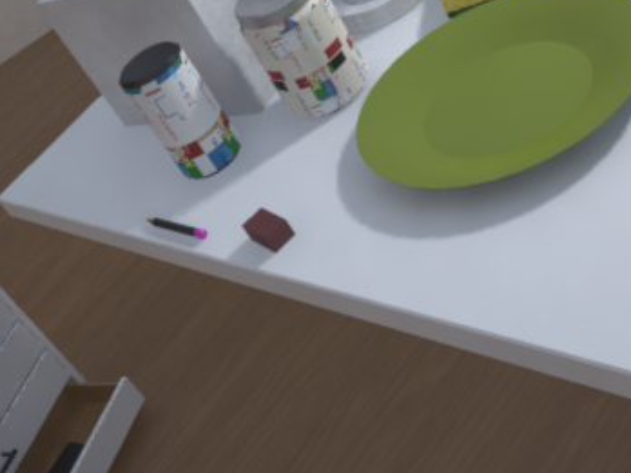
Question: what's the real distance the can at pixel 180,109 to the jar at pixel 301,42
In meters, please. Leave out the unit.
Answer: 0.127

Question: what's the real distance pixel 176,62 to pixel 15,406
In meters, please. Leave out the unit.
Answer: 1.400

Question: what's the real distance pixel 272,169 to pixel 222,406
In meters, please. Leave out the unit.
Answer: 1.266

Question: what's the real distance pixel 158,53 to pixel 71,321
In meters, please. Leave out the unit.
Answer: 1.779

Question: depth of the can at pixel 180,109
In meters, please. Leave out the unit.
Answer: 0.973

